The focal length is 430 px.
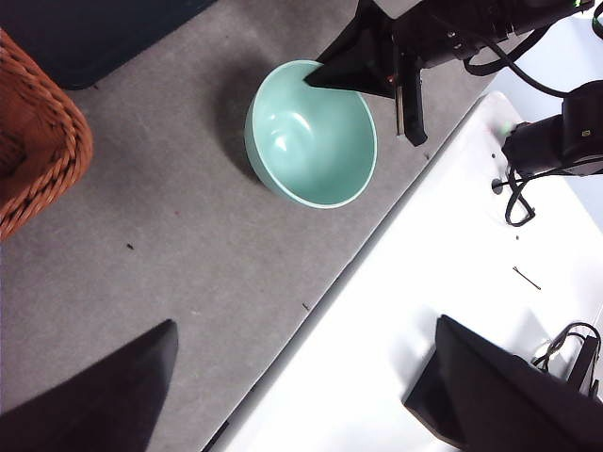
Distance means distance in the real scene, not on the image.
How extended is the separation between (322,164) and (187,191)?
0.122 m

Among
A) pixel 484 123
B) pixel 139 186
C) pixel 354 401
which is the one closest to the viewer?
pixel 139 186

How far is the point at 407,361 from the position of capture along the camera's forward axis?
1.424 ft

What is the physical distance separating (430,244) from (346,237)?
10.6cm

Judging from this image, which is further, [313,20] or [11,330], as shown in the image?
[313,20]

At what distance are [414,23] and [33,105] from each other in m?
0.260

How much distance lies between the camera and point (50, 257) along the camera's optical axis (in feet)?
0.980

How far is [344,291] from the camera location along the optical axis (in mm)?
407

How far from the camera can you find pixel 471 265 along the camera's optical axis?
48.7 centimetres

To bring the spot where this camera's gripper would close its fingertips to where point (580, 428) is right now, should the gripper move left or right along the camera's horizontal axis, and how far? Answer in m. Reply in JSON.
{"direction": "right", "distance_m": 0.043}

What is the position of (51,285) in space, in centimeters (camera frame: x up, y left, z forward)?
(-4.1, 17.8, 29.8)

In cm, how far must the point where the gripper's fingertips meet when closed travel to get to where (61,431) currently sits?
6.6

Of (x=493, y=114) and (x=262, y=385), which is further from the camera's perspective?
(x=493, y=114)

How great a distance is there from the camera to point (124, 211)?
32.3cm

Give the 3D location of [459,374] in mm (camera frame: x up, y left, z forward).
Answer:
(-36, -37, 105)

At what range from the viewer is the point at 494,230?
0.508 m

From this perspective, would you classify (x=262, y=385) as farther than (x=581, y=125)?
No

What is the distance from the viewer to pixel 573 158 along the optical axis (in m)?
0.444

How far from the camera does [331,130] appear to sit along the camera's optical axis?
387 millimetres

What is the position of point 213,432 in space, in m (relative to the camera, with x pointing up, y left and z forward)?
(-0.164, 0.075, 0.341)

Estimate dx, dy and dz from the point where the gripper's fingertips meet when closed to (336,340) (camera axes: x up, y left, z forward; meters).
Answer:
(-0.077, -0.025, 0.276)

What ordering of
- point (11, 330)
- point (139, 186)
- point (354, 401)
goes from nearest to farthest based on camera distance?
point (11, 330), point (139, 186), point (354, 401)

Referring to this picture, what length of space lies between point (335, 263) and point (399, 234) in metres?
0.083

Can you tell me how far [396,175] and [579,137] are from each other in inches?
7.24

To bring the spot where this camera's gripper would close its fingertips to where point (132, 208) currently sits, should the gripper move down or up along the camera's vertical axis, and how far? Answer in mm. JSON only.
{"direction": "up", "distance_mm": 43}

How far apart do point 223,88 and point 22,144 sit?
0.516 feet

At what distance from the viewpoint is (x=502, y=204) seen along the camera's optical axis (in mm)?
518
